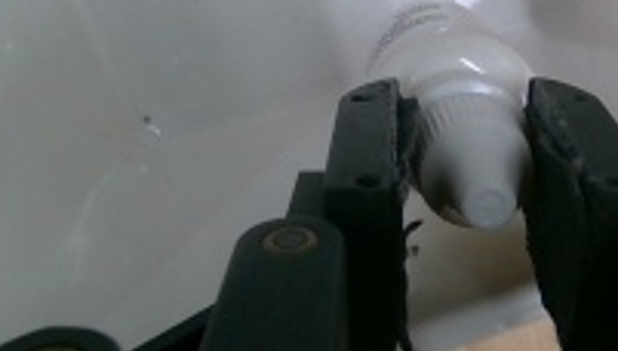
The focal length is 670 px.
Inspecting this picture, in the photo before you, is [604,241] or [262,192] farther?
[262,192]

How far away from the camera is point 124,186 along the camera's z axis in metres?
0.21

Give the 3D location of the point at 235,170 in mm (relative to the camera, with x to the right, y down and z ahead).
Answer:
(-22, -2, 213)

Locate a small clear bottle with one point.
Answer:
(459, 115)

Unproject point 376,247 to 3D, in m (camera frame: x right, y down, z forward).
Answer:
(0.008, 0.008, 0.080)

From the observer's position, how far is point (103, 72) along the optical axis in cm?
20.7

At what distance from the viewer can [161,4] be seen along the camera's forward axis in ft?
0.66

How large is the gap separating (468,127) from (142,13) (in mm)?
137

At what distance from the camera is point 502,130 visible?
0.09 meters

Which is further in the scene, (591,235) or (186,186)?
(186,186)

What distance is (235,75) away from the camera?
209mm

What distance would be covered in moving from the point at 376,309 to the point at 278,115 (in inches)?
5.38

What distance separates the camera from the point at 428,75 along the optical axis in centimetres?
10.9

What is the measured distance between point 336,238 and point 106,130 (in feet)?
0.51

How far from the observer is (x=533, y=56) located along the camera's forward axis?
200 mm

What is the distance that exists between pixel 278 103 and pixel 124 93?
4.6 cm

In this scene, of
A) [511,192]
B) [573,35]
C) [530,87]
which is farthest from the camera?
[573,35]

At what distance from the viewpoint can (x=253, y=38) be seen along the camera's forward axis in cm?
20.5
